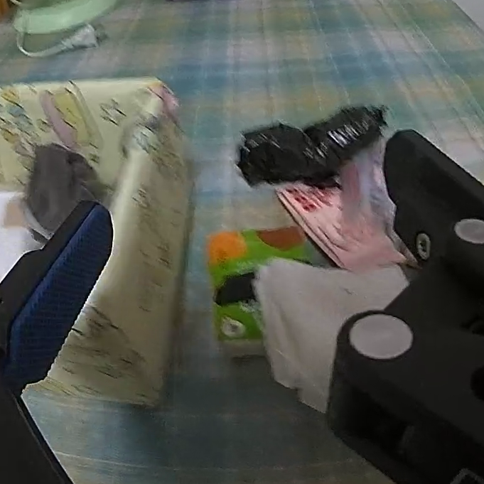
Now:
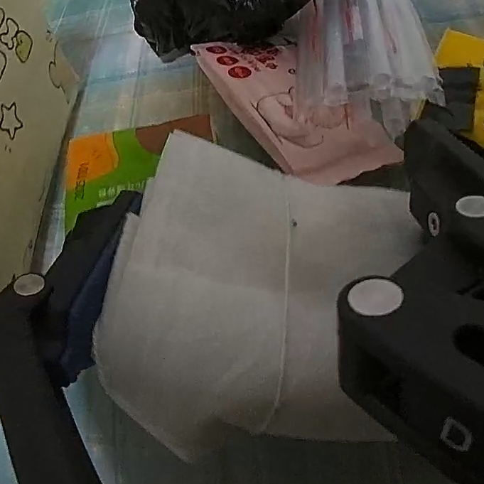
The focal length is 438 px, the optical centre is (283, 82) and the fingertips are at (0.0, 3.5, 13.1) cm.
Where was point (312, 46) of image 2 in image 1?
[351, 189]
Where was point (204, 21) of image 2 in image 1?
[287, 169]
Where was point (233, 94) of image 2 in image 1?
[306, 221]
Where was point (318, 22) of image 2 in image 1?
[354, 172]
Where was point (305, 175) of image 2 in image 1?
[351, 268]
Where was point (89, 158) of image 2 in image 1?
[226, 245]
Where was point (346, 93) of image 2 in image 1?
[372, 221]
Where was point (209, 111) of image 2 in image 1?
[286, 223]
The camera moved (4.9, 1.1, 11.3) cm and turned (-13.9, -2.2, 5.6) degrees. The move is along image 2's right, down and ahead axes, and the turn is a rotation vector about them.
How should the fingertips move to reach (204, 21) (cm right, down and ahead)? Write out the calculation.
Match in image 1: (287, 169)
Lens distortion: small
Without the rotation = (287, 169) rotated by (13.9, 2.2, -5.6) degrees = (307, 60)
Disparity in x = 307 − 204 = 103 px
Pixels from centre = 307 − 283 = 24 px
Depth = (focal length × move right − pixels from centre × move ahead) / disparity = (438 × 4.9 − 24 × 11.3) / 103 = (2146.2 − 271.2) / 103 = 1875 / 103 = 18.2 cm
Right of the camera = (x − centre x) × depth / focal length = (204 − 283) × 18.2 / 438 = -3.3 cm
Down from the camera = (y − centre y) × depth / focal length = (21 − 82) × 18.2 / 438 = -2.5 cm
From the fingertips = (right, down, depth) − fingertips = (-3.3, -2.5, 18.2) − (0.0, 3.5, 13.1) = (-3.3, -6.0, 5.1) cm
Would closing now pinch that exact spot? no
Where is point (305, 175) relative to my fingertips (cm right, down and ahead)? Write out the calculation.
Match in image 1: (351, 268)
Lens distortion: too large to triangulate
Depth ≈ 13.2 cm
Right of the camera = (x − centre x) × depth / focal length = (305 − 283) × 13.2 / 438 = 0.7 cm
Down from the camera = (y − centre y) × depth / focal length = (175 − 82) × 13.2 / 438 = 2.8 cm
From the fingertips = (right, down, depth) − fingertips = (0.7, 2.8, 13.2) − (0.0, 3.5, 13.1) = (0.7, -0.7, 0.1) cm
Would closing now pinch that exact spot? yes
